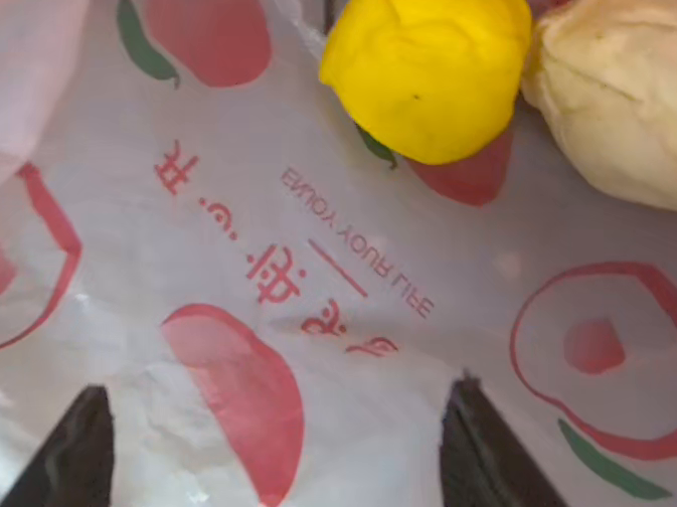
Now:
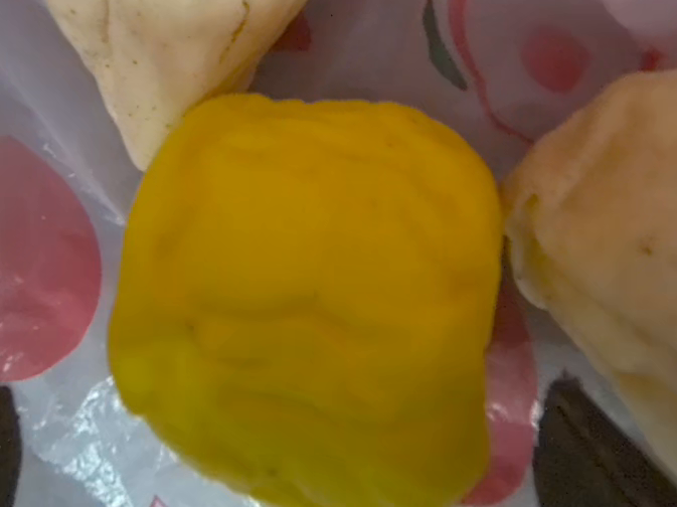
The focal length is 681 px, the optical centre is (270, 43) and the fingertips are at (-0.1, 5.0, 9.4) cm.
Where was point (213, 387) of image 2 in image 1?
[397, 51]
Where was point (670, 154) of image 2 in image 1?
[616, 6]
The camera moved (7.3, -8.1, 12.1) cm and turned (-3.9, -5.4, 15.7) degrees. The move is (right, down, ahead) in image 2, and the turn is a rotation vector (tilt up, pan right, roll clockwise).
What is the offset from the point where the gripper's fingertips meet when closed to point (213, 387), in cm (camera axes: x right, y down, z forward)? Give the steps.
Match in image 1: (397, 51)
Lens distortion: small
With the camera's turn undone = (397, 51) rotated by (3.9, 5.4, -15.7) degrees = (455, -40)
Shift in y = -40 - 387 = -427 px
Pixels from centre = -40 - 43 = -83 px
Depth = (focal length * move down - pixels from centre * move ahead) / shift = (681 * (-8.1) - (-83) * 12.1) / (-427) = (-5516.1 - (-1004.3)) / (-427) = -4511.8 / (-427) = 10.6 cm
Right of the camera: about -0.9 cm
Down from the camera: about 5.0 cm
From the fingertips = (right, down, depth) - fingertips = (-0.9, 5.0, 10.6) - (-0.1, 5.0, 9.4) = (-0.8, 0.0, 1.2) cm
Between the fingers? maybe
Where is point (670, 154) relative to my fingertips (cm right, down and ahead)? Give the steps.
Match in image 1: (616, 6)
Lens distortion: small
With the camera's turn undone = (616, 6) rotated by (3.9, 5.4, -15.7) degrees = (673, -151)
Shift in y = -151 - 154 = -305 px
Pixels from centre = -151 - 43 = -194 px
Depth = (focal length * move down - pixels from centre * move ahead) / shift = (681 * (-8.1) - (-194) * 12.1) / (-305) = (-5516.1 - (-2347.4)) / (-305) = -3168.7 / (-305) = 10.4 cm
Right of the camera = (x - centre x) * depth / focal length = (670 - 270) * 10.4 / 681 = 6.1 cm
Down from the camera = (y - centre y) * depth / focal length = (154 - 43) * 10.4 / 681 = 1.7 cm
From the fingertips = (right, down, depth) - fingertips = (6.1, 1.7, 10.4) - (-0.1, 5.0, 9.4) = (6.2, -3.3, 1.0) cm
Between the fingers? no
